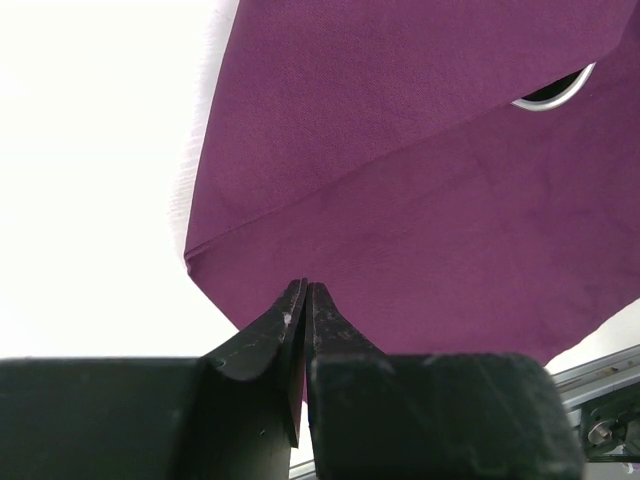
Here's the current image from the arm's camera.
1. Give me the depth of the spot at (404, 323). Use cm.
28.1 centimetres
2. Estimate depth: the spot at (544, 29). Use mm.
177 millimetres
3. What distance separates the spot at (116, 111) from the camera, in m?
0.189 metres
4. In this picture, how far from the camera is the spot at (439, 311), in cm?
28.5 centimetres
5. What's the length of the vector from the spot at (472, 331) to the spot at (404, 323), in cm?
6.0 centimetres
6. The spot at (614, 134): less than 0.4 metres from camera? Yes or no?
yes
